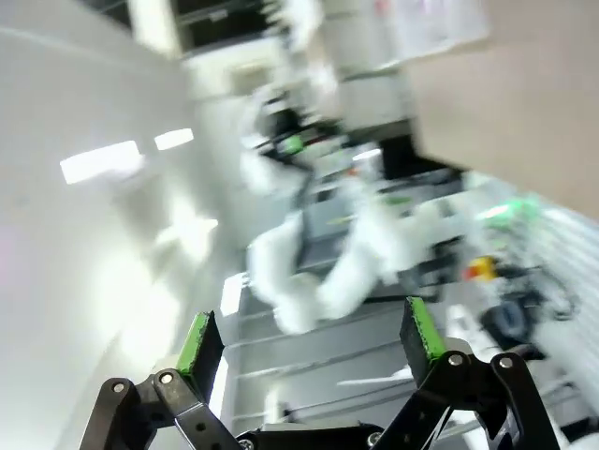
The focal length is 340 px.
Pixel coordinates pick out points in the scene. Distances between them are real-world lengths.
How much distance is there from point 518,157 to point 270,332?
407.7cm

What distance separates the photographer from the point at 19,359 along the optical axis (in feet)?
3.705

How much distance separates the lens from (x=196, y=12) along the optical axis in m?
3.930

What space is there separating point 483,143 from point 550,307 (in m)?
0.449

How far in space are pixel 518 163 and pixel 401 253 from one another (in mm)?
351

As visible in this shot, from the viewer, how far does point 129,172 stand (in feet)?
8.495

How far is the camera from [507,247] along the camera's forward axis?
0.787m

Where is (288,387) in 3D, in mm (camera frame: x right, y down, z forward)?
(-124, 1748, 3564)

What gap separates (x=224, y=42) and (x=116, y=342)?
409.3cm

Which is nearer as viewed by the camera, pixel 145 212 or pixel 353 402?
pixel 145 212

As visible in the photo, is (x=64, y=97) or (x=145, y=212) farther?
(x=145, y=212)

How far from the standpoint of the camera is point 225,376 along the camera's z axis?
3.664 meters

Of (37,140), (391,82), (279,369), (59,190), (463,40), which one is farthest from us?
(279,369)

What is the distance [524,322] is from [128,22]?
522.7 centimetres

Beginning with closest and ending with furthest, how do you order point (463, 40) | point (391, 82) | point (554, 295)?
point (463, 40) → point (554, 295) → point (391, 82)

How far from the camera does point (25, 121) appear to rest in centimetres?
142.9

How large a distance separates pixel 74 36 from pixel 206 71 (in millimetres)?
2618

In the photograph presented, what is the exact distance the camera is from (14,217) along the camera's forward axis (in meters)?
1.297

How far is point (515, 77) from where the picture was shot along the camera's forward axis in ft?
1.485

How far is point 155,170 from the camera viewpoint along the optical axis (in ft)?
10.060

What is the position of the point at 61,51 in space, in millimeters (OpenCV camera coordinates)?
(-1727, -1309, 1767)

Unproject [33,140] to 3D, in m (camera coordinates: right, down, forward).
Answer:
(-1.553, -0.535, 1.492)

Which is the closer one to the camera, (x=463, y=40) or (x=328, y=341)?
(x=463, y=40)
